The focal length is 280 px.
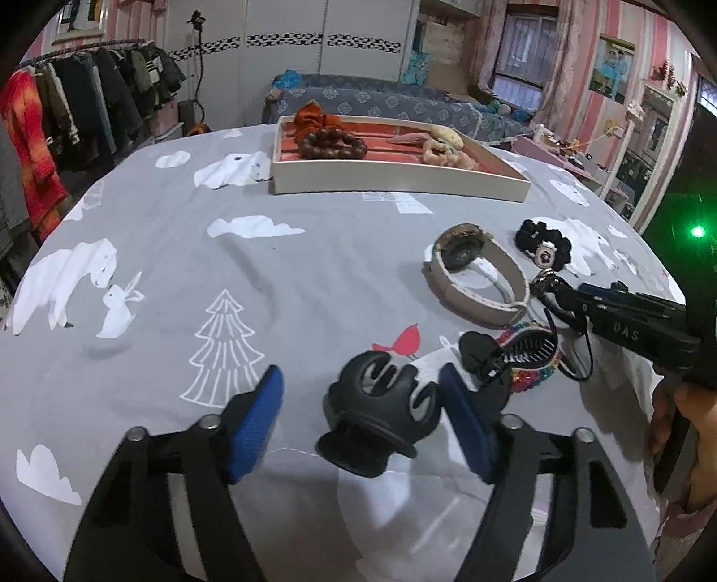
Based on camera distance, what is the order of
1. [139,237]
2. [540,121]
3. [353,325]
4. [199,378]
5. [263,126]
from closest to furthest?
[199,378] < [353,325] < [139,237] < [263,126] < [540,121]

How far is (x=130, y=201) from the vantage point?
0.756 feet

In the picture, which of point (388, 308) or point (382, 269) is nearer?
point (388, 308)

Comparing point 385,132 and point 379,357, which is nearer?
point 379,357

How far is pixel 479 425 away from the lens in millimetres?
71

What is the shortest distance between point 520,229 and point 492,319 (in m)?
0.140

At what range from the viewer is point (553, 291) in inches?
7.04

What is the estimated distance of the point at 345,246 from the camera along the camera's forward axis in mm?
212

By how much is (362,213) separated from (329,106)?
1429mm

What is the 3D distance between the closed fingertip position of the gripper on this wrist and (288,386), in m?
0.038

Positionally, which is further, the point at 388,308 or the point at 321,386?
the point at 388,308

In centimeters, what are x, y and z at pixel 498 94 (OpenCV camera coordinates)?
(182.2, -261.0, 256.4)

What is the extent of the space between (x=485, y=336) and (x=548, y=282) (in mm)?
98

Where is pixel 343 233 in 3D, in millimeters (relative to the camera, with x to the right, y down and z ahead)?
(-13, -50, 224)

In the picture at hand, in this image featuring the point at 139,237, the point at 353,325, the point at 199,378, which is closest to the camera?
the point at 199,378

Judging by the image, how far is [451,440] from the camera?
0.118 metres

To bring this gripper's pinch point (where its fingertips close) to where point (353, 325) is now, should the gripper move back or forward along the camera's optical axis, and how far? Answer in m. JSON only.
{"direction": "forward", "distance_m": 0.032}

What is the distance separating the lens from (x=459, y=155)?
0.347 meters

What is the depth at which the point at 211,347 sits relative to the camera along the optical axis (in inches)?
5.46

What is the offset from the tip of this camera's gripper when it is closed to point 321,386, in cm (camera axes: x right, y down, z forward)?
(-1.9, 1.2, 0.3)

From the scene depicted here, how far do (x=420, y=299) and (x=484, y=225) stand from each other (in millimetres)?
145

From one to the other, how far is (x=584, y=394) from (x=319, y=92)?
163.2 cm

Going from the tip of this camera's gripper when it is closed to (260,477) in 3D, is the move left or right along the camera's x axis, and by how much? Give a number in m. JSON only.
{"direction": "left", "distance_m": 0.044}

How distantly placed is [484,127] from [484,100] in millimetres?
1745

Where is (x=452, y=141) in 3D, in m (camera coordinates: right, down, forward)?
(0.158, -0.257, 0.397)

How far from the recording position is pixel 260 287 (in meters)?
0.173

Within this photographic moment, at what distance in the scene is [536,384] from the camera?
134mm
